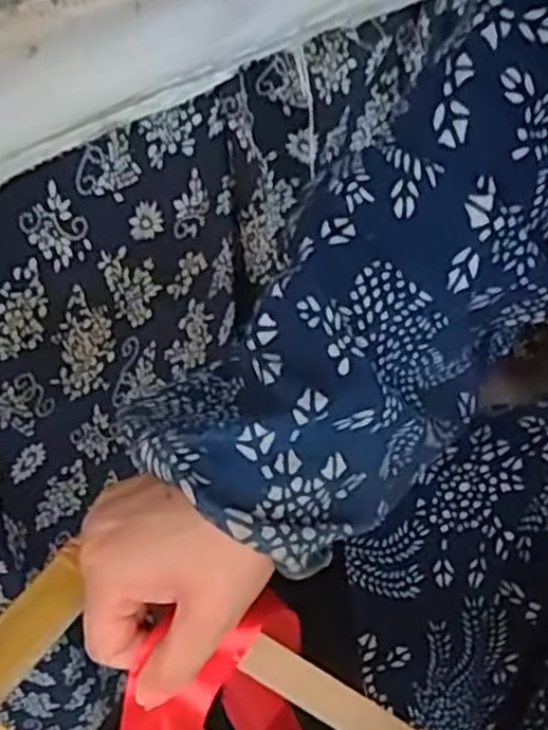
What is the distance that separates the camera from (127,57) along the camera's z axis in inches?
19.72

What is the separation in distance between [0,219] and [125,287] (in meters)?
0.114

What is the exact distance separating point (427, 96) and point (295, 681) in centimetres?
25.8

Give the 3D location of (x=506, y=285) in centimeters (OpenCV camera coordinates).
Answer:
(10.2, -3.3, 35.0)

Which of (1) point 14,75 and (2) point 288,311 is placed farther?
(1) point 14,75

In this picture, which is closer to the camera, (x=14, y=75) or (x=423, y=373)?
(x=423, y=373)

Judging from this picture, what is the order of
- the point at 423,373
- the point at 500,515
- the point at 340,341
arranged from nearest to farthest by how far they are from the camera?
1. the point at 340,341
2. the point at 423,373
3. the point at 500,515

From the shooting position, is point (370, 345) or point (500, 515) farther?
point (500, 515)

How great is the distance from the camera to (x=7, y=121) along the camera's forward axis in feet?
1.540

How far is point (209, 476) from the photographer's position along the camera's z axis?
0.944 feet

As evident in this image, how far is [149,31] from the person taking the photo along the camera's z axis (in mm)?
501

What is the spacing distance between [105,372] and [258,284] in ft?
0.492

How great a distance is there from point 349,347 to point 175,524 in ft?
0.308

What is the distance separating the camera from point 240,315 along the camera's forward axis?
70.8 centimetres

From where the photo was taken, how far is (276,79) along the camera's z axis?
0.603 metres

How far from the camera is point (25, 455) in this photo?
0.601 metres

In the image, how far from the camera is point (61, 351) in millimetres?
574

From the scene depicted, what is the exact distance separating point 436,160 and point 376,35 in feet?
1.256

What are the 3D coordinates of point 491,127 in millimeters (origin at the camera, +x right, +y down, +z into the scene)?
(85, -90, 320)

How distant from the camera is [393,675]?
481 mm

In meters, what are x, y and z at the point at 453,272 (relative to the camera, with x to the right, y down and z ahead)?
(0.071, -0.035, 0.318)

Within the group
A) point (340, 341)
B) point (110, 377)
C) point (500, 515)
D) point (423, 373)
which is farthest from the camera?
point (110, 377)

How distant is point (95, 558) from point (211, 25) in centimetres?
36.7
